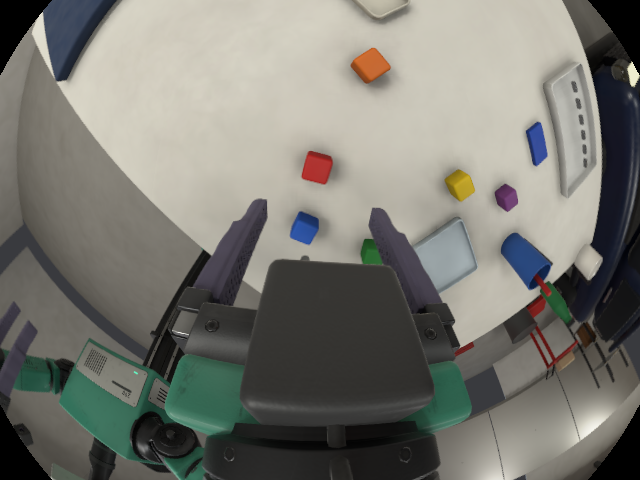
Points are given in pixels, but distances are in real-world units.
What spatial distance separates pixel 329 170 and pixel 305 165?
0.028 metres

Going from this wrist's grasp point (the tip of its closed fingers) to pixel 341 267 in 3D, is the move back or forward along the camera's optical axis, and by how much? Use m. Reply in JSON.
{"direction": "back", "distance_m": 0.118}

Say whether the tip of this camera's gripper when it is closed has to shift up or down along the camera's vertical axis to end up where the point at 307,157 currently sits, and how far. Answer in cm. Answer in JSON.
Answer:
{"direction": "up", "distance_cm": 7.2}

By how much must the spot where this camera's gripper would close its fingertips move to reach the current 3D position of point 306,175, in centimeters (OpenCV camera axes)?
(-1.5, -5.3, 7.7)

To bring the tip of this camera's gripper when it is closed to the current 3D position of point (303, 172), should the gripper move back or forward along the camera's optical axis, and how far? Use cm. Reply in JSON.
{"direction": "forward", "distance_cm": 7.6}

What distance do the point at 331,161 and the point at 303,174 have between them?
3.6 centimetres

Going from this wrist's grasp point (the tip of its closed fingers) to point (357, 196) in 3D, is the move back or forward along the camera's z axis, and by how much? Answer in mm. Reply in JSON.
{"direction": "forward", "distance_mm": 125}

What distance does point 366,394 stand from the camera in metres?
0.025

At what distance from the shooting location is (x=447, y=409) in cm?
3.6

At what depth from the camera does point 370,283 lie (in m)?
0.046

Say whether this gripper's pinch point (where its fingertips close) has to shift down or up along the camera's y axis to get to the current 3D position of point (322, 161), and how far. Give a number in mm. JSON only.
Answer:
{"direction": "up", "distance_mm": 67}

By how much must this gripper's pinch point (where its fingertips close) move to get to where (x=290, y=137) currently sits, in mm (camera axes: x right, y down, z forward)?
(-36, -106, 80)

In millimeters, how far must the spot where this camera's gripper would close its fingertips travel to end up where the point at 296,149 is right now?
132

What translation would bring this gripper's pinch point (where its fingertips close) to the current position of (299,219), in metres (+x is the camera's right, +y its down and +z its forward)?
(-0.026, -0.005, 0.114)

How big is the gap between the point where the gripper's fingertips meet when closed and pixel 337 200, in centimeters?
13.5

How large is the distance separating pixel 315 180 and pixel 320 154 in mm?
34

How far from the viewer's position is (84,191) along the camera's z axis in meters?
1.072

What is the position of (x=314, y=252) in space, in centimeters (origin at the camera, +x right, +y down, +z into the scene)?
(-0.9, 2.0, 34.6)

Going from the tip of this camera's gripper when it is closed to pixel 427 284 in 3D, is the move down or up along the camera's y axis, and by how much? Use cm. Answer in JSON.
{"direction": "down", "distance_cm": 4.3}

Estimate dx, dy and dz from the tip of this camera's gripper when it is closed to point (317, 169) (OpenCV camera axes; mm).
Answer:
(-2, -59, 73)
